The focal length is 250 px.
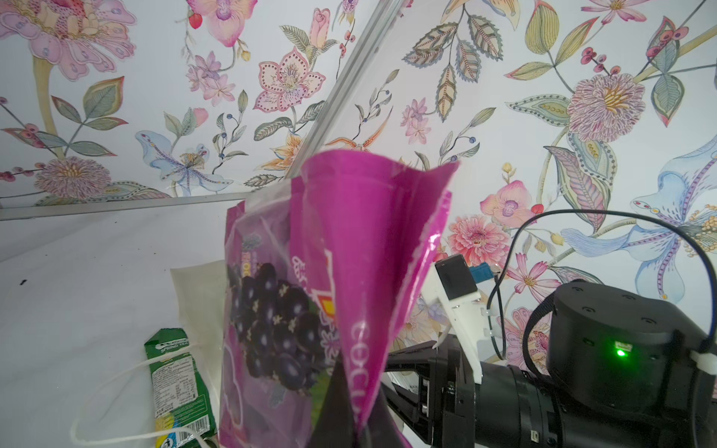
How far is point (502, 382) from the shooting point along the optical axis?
7.84 inches

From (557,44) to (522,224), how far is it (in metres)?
0.292

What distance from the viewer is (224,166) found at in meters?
0.646

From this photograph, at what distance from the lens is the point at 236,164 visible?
661mm

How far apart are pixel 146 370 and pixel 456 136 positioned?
0.658 m

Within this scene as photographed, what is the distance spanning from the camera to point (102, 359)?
34.6cm

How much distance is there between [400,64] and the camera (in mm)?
584

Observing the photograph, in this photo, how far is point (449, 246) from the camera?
1.867ft

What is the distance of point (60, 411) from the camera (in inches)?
11.79

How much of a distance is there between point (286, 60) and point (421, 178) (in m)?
0.566

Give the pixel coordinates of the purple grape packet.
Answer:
(349, 252)

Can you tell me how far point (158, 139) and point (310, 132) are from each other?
358 mm

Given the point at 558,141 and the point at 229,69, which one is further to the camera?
the point at 229,69

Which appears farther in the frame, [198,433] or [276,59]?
[276,59]

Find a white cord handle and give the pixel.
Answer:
(142, 364)

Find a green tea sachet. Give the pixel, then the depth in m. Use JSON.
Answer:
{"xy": [174, 372], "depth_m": 0.358}

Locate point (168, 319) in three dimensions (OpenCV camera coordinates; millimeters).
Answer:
(-310, 158, 418)

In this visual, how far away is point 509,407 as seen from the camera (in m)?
0.189

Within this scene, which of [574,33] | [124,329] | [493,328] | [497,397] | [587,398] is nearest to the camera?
[587,398]

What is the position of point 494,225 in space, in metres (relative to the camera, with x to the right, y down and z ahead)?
(0.284, 0.014, 0.513)
